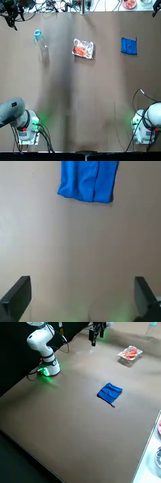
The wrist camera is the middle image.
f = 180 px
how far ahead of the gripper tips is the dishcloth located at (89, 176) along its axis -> 16.3 in.
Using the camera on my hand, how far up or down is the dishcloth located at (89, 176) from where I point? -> 5.2 in up.
